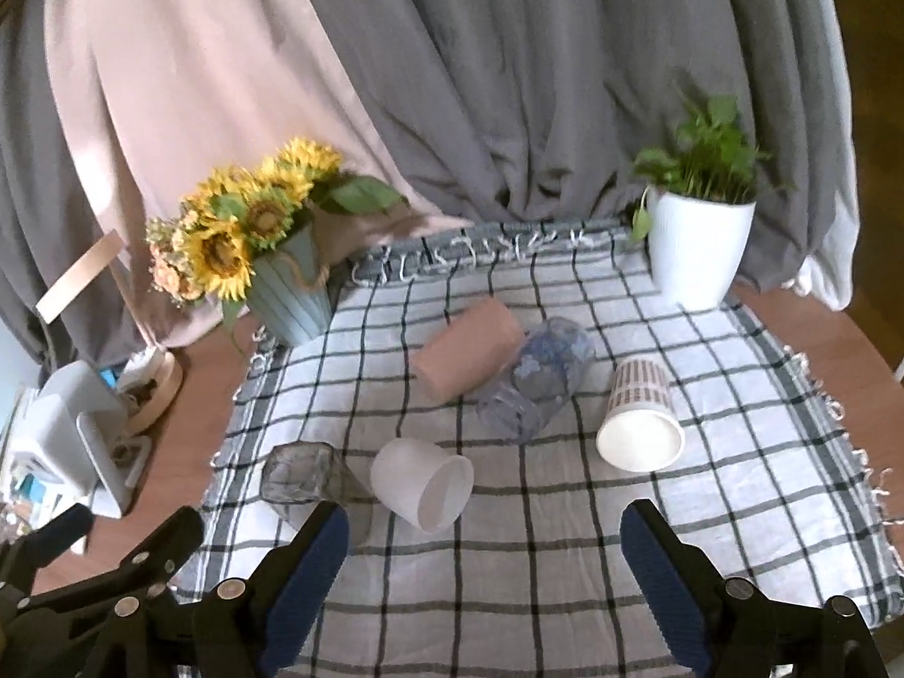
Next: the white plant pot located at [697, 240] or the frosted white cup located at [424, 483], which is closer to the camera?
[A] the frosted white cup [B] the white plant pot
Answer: A
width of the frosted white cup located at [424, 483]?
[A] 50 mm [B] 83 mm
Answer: B
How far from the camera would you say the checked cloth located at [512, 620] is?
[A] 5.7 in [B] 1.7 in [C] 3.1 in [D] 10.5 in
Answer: D
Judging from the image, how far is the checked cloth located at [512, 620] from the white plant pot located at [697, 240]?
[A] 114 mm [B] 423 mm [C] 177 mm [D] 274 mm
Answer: B
